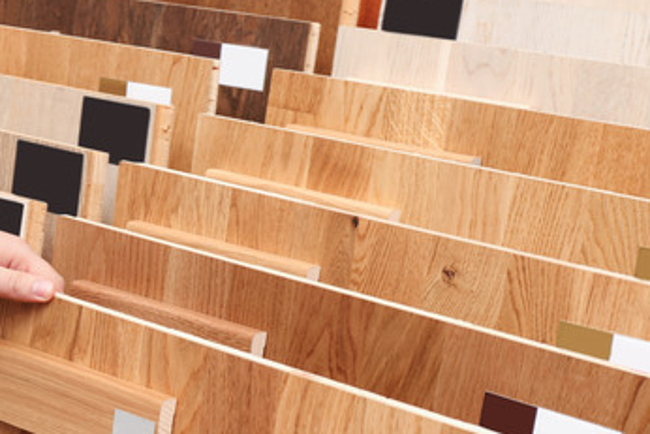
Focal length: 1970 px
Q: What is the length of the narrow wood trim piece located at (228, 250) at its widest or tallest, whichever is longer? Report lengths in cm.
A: It's 18 centimeters long.
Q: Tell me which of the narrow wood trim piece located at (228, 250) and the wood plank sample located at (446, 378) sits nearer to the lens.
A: The wood plank sample sits closer.
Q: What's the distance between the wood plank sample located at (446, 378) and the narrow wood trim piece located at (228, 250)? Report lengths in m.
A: About 0.36 meters, straight-line.
